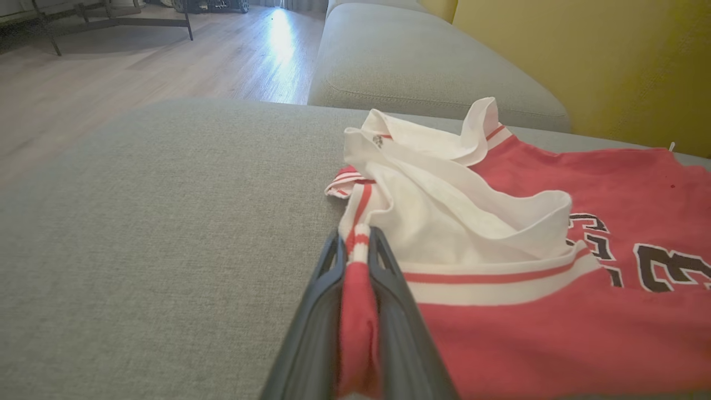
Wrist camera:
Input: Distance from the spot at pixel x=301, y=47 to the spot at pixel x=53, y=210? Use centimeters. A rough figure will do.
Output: 207 cm
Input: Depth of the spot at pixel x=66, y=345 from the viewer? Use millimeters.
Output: 123 mm
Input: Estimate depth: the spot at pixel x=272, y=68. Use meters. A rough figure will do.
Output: 1.51 m
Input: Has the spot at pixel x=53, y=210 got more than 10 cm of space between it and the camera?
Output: yes
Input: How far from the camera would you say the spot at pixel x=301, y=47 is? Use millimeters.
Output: 1896 mm
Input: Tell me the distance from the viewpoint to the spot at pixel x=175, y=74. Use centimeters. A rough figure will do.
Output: 131 cm
